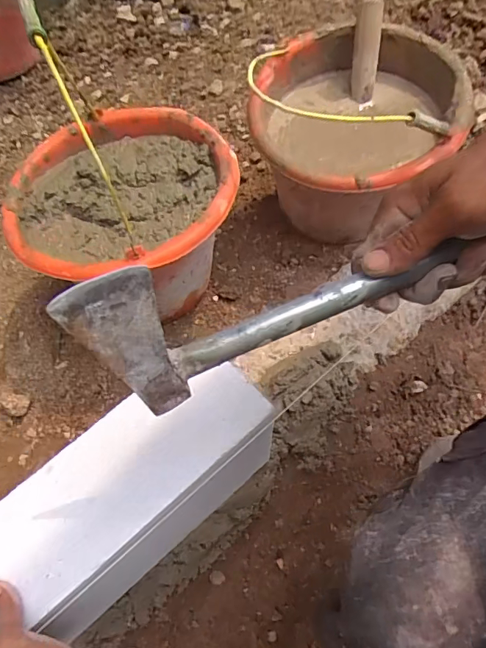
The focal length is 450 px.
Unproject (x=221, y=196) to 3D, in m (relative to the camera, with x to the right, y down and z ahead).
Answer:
(-0.027, -0.143, 0.545)

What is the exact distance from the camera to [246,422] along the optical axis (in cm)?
38.2

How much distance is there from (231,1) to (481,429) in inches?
43.68

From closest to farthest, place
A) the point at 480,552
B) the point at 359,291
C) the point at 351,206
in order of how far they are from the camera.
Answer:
the point at 480,552 < the point at 359,291 < the point at 351,206

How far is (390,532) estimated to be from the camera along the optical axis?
26.1 cm

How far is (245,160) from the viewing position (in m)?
0.836

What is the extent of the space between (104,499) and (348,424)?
345mm

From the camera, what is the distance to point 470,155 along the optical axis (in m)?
0.262

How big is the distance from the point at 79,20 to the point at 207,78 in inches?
15.96

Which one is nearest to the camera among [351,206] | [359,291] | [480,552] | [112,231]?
[480,552]

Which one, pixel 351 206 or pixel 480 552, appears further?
pixel 351 206

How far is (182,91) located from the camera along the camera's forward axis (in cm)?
94.4

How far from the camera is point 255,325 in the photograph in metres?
0.281

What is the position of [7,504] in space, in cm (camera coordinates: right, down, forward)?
(-19.4, 14.9, 34.5)

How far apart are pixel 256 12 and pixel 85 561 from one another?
1131mm

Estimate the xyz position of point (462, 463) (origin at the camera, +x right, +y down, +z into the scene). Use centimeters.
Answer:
(14.5, 9.4, 30.0)

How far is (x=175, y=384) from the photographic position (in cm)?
27.5

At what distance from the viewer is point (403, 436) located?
1.945 feet

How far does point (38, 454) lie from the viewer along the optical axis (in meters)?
0.586

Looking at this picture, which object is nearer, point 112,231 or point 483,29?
point 112,231

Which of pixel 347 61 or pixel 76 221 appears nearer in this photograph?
pixel 76 221

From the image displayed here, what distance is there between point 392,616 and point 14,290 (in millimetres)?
706

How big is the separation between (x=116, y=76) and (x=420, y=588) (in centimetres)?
107.1
